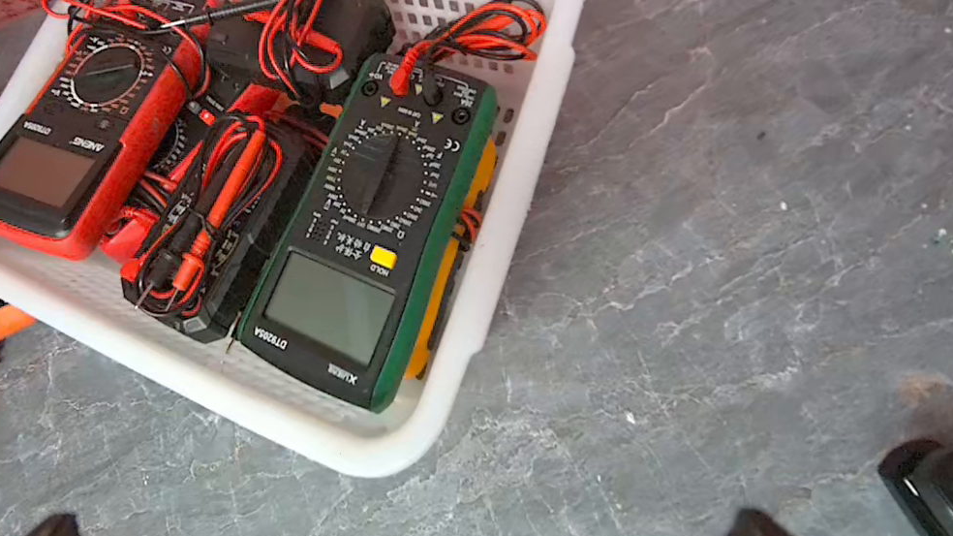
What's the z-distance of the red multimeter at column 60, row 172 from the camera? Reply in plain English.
In camera coordinates, the red multimeter at column 60, row 172 has a depth of 0.380 meters.
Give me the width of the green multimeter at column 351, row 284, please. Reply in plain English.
Edge to edge, the green multimeter at column 351, row 284 spans 0.081 meters.
